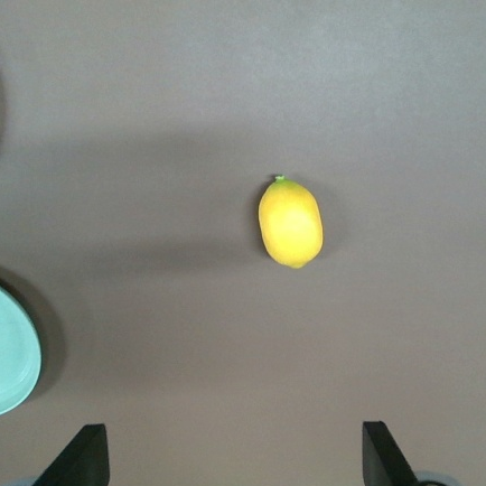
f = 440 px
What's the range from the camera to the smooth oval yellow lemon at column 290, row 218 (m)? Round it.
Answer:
Close to 0.40 m.
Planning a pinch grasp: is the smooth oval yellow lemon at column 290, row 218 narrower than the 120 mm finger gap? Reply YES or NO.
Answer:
YES.
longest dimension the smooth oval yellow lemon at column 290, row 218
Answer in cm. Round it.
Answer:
Roughly 9 cm.
